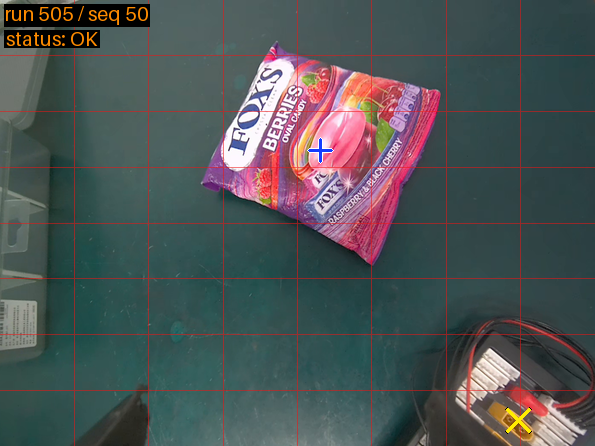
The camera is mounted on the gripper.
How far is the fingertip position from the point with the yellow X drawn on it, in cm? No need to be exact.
about 15 centimetres
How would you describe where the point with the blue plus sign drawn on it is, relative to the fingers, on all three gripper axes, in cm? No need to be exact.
3 centimetres right, then 5 centimetres up, then 15 centimetres forward
